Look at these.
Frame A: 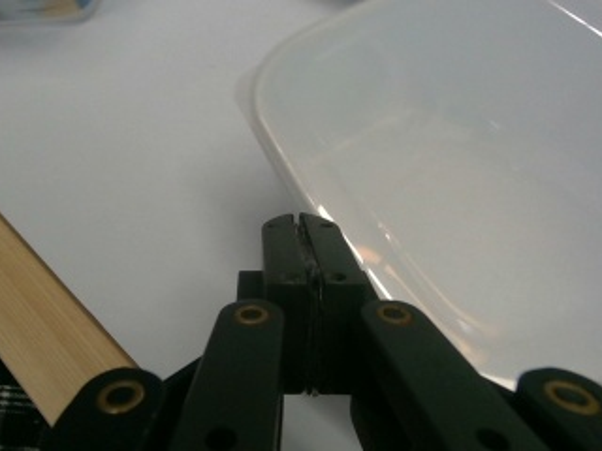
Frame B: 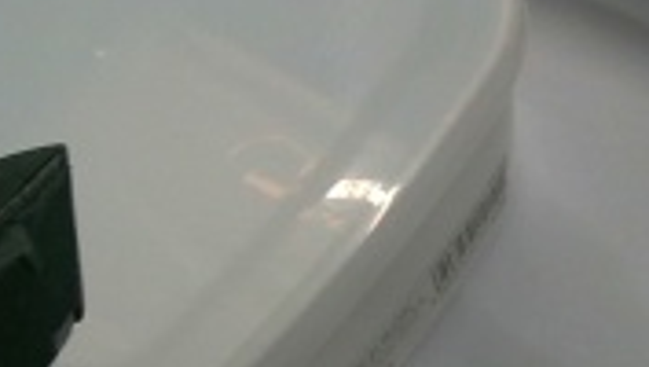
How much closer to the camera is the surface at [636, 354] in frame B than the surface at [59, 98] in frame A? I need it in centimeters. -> 6.5 cm
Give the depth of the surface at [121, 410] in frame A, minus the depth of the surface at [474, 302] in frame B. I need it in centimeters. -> -11.8 cm
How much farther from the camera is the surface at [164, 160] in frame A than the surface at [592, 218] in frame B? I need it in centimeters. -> 2.7 cm
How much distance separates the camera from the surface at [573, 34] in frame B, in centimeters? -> about 19.3 cm
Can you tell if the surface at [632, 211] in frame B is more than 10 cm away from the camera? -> yep
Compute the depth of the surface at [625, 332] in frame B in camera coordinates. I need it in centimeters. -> about 15.8 cm
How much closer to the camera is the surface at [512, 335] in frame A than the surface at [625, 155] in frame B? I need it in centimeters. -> 2.4 cm
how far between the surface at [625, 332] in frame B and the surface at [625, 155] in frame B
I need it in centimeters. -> about 4.0 cm
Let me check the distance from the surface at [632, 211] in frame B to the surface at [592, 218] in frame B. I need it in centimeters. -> about 0.9 cm
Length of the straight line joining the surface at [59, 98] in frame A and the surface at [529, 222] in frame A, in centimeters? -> about 24.5 cm
